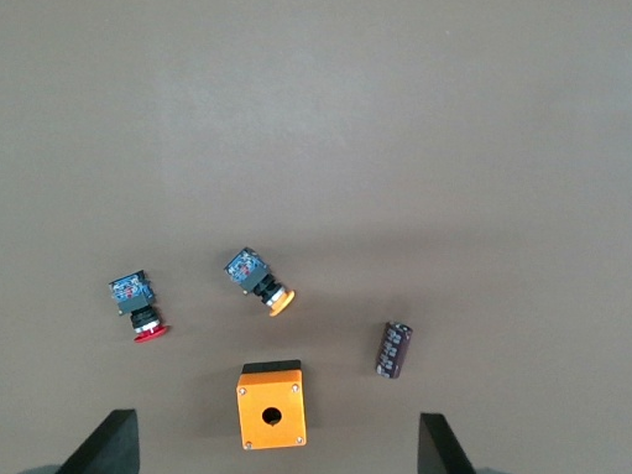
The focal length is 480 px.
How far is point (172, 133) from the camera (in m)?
0.53
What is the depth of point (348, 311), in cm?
57.6
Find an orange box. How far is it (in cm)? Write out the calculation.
Position in the image: (269, 385)
Edge pixels: (267, 363), (274, 447)
Span in pixels = sqrt((274 - 267)^2 + (447 - 363)^2) = 84 px
True span: about 9.4 cm
Distance = focal length * true span / span in pixels = 480 * 9.4 / 84 = 53.7 cm
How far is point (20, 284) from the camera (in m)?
0.56
